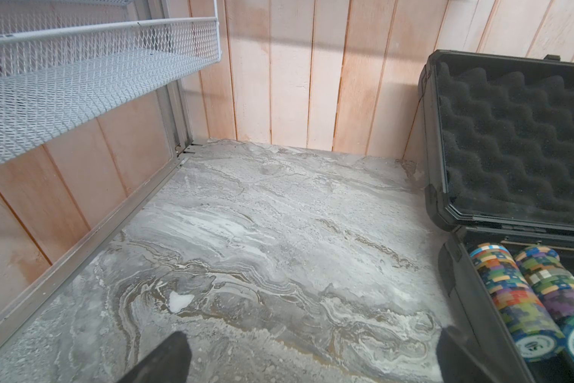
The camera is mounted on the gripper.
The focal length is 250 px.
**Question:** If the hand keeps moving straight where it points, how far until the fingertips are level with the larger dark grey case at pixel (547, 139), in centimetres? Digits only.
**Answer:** 24.0

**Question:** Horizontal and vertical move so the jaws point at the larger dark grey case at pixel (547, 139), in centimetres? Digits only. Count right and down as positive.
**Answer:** [28.1, -0.6]

